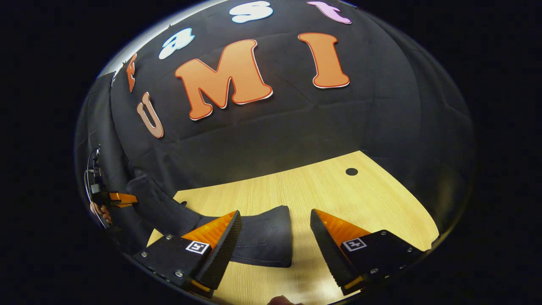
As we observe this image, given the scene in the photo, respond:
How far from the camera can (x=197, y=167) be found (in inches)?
25.92

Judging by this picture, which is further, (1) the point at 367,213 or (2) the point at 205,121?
(2) the point at 205,121

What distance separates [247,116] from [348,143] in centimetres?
48.0

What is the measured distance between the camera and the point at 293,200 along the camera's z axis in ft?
1.57

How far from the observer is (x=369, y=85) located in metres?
0.40

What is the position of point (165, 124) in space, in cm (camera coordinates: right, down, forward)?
(-53.3, -17.8, 51.4)

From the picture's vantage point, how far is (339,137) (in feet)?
1.84

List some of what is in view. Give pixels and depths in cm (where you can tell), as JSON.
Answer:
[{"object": "dark band", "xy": [262, 239]}, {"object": "desk", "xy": [338, 190], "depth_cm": 45.1}]

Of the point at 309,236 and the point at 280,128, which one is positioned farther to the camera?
the point at 280,128

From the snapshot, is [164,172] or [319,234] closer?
[319,234]

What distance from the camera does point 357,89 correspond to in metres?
0.42

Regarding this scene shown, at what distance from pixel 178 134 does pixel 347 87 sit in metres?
0.79

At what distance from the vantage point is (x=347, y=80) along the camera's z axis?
1.321 ft

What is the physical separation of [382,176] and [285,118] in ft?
1.63

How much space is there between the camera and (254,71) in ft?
1.31

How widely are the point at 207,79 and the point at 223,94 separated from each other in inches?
4.11

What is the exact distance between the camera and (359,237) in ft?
0.22

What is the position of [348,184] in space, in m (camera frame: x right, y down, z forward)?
(0.300, 0.126, 0.461)
